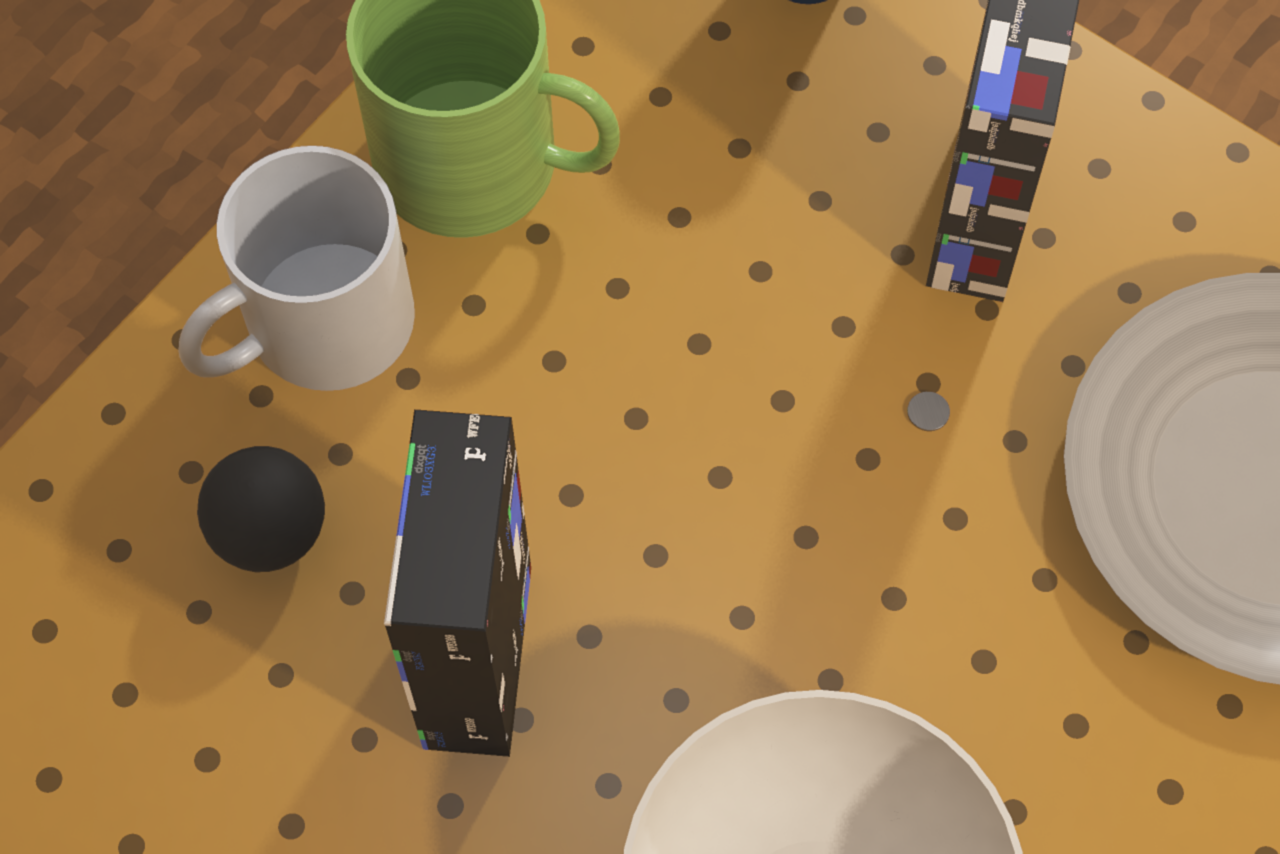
1. Please verify whether the lens is less than 200 centimetres from the mug located at (309,250). Answer yes or no.
Yes
2. Please verify whether the lens is less than 200 centimetres from the coin located at (928,411). Answer yes or no.
Yes
3. Please verify whether the lens is less than 200 centimetres from the box located at (460,582). Answer yes or no.
Yes
4. Please verify whether the lens is less than 300 centimetres from the surface at (1252,243). Answer yes or no.
Yes
5. Please verify whether the lens is less than 300 centimetres from the surface at (330,251). Answer yes or no.
Yes
6. Please verify whether the lens is less than 270 centimetres from the surface at (1068,229). Answer yes or no.
Yes
7. Please report the distance between the lens and the surface at (226,174). Report lengths in cm. Just the number.
199.7
8. Is the surface at (428,443) less than 63 centimetres from the camera? Answer yes or no.
No
